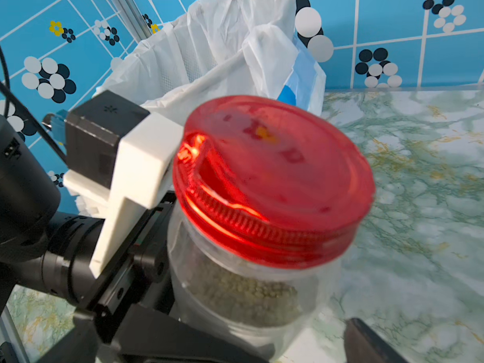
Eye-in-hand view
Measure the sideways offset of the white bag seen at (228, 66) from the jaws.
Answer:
Looks like 1.1 cm right.
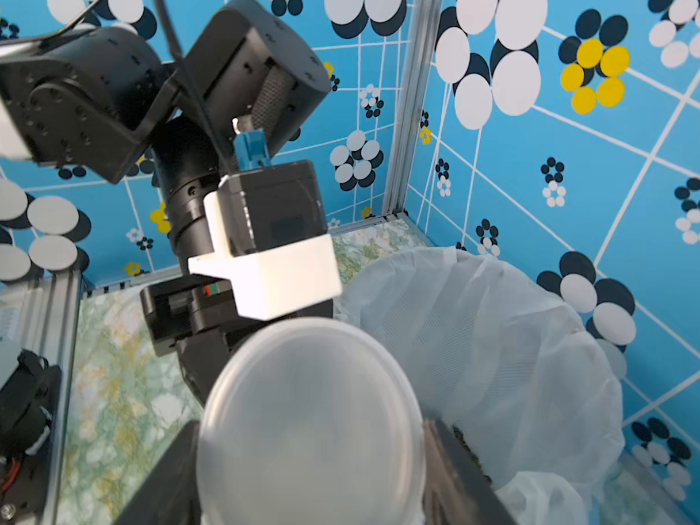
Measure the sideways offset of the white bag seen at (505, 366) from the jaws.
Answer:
Looks like 22.3 cm right.
